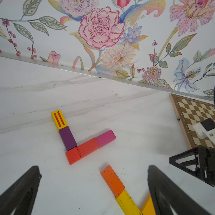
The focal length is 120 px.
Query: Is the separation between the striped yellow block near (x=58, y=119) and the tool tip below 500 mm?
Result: Yes
